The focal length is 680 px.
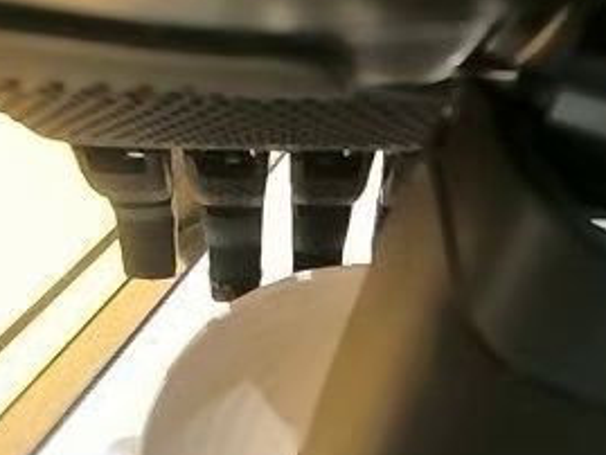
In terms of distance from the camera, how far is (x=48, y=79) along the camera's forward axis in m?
0.069

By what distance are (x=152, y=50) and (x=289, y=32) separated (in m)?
0.012

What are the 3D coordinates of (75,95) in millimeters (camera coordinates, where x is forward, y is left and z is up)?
(73, 23, 13)

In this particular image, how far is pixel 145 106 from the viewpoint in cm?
7.7

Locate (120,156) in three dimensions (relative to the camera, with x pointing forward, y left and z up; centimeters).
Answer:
(12.0, 3.1, 1.1)

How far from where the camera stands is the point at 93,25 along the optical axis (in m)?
0.058

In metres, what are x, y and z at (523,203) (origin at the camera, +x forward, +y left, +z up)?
(0.051, -0.016, 0.002)

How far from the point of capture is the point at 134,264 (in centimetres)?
15.2

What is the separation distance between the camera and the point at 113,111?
7.8 centimetres

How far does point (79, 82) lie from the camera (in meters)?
0.069

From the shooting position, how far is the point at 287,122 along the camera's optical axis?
0.081m

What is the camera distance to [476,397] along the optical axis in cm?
5.3

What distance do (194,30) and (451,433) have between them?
0.039m

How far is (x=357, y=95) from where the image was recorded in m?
0.069

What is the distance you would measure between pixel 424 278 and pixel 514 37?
0.79 inches
